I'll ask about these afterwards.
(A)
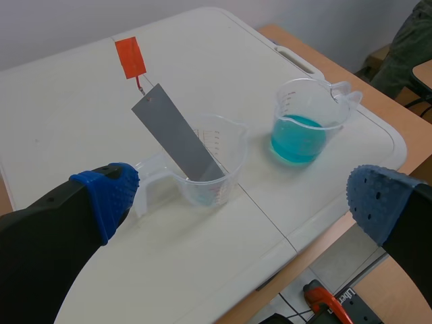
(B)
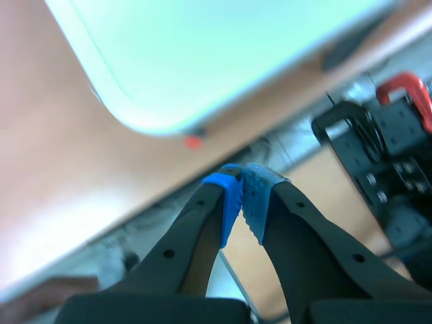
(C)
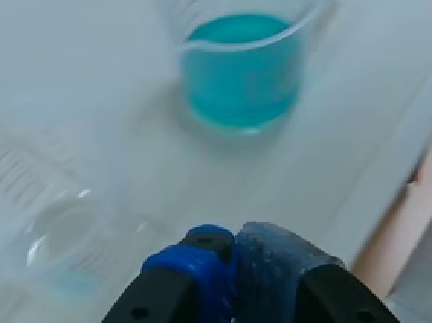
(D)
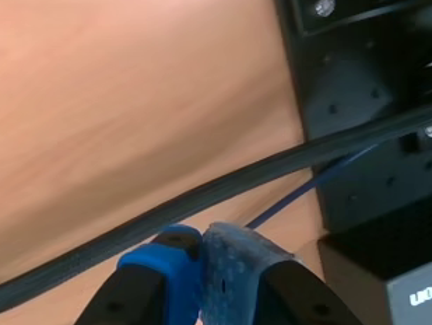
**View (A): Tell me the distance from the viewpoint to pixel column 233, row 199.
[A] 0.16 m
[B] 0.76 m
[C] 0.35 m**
C

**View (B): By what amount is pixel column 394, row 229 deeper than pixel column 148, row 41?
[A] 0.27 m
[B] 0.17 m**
B

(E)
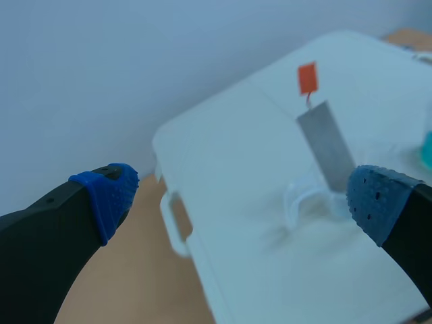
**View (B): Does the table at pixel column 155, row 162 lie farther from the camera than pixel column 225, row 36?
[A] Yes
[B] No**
A

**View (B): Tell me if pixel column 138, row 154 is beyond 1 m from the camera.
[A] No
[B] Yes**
A

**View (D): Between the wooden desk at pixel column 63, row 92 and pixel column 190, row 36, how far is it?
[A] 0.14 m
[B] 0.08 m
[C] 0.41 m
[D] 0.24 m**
B

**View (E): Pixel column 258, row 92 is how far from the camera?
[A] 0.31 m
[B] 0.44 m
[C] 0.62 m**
C

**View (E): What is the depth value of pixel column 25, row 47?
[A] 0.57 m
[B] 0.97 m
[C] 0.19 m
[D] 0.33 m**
A

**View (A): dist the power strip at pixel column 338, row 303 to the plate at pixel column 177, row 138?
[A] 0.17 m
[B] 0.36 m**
B

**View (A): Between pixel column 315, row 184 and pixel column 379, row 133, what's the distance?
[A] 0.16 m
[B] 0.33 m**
A

